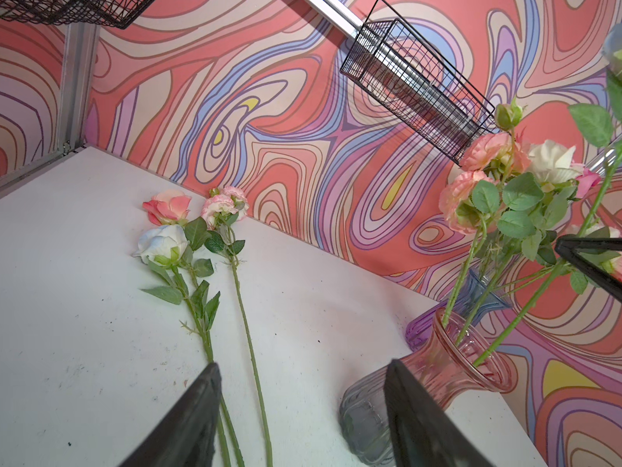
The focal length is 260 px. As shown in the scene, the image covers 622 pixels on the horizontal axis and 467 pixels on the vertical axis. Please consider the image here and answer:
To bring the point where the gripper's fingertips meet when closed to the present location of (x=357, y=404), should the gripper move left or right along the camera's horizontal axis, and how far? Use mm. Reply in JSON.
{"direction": "right", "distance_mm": 70}

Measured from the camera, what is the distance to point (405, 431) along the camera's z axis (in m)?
0.081

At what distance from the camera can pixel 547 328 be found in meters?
0.740

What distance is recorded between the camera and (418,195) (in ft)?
2.518

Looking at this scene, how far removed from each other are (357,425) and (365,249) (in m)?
0.520

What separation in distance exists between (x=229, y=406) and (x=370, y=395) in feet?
0.628

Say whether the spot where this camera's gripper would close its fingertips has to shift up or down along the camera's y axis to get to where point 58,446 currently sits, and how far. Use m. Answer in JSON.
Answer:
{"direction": "down", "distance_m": 0.126}

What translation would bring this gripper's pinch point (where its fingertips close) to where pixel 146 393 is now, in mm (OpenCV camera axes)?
(-180, 117, 192)

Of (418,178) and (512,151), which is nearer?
(512,151)

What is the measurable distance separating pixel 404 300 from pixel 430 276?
193 millimetres

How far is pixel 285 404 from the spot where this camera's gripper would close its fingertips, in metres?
0.327

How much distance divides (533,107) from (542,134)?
85 mm

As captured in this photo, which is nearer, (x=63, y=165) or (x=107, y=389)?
(x=107, y=389)

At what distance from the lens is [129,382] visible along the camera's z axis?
0.285 metres

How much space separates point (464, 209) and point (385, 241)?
0.484 m

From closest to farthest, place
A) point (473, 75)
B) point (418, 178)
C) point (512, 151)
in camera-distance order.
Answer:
point (512, 151) < point (473, 75) < point (418, 178)

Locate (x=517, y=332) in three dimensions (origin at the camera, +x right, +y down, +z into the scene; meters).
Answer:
(0.605, 0.272, 0.795)

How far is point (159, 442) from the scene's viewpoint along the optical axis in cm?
6.0

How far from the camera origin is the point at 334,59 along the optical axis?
1.847 feet

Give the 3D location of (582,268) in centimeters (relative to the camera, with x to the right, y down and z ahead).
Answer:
(27.7, 3.3, 27.8)

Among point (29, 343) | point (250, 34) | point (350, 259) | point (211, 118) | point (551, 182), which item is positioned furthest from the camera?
point (350, 259)

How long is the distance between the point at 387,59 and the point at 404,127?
16.9 cm

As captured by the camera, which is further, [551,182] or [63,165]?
[63,165]

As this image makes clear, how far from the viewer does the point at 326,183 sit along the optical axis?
27.78 inches

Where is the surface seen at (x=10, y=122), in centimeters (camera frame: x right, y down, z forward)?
(-48.6, -16.7, 40.0)

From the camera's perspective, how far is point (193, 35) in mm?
500

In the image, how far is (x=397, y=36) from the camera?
1.830 ft
